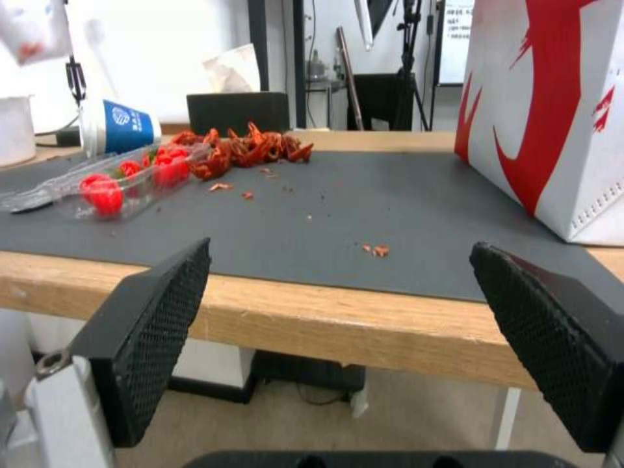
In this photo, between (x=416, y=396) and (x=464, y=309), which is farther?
(x=416, y=396)

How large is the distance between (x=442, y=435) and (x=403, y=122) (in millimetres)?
1504

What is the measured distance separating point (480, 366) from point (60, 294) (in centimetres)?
28.3

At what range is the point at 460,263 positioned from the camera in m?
0.228

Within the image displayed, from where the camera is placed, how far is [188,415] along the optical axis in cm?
112.4

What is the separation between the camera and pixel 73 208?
32.9 centimetres

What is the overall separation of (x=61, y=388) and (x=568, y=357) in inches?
4.43

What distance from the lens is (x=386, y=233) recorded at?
0.276 meters

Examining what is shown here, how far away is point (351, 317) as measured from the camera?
0.185 metres

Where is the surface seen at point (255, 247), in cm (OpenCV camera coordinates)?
(-4.8, 0.7, 26.5)

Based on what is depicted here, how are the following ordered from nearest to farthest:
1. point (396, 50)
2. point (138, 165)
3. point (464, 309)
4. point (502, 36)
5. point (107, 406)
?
point (107, 406) → point (464, 309) → point (502, 36) → point (138, 165) → point (396, 50)

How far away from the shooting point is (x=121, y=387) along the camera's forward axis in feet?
0.222

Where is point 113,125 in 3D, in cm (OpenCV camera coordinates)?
(-35.8, -15.0, 56.2)

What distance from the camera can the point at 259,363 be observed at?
1.219m

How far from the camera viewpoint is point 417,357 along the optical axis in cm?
17.5

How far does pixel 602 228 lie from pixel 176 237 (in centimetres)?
34.7

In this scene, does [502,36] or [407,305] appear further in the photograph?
[502,36]
